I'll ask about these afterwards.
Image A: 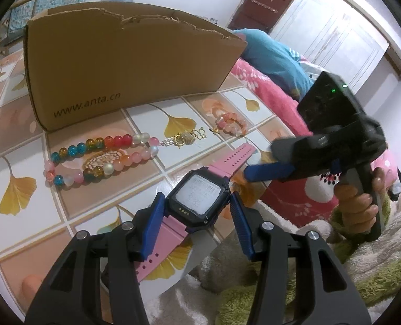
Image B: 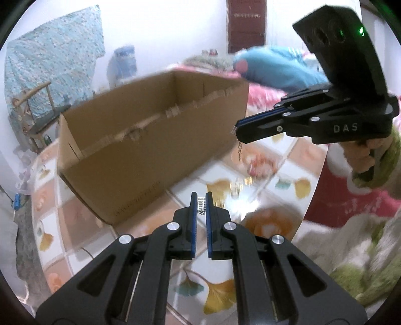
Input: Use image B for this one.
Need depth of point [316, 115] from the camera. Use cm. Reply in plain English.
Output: I'd say 8.8 centimeters.
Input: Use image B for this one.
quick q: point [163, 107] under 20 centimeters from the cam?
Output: No
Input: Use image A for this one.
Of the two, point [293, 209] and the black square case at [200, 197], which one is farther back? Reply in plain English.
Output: Point [293, 209], I'd say.
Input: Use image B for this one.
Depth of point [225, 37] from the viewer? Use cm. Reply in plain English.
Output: Looks like 228.1 centimeters.
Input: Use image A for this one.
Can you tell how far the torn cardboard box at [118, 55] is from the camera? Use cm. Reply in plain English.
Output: The camera is 10.4 centimeters from the torn cardboard box at [118, 55].
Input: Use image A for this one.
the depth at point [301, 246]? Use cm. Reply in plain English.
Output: I'd estimate 6.3 centimeters.
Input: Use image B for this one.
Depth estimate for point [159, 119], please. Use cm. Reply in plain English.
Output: Looks like 14.6 centimeters.
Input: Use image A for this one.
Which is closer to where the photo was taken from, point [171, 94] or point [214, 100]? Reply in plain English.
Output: That would be point [171, 94].
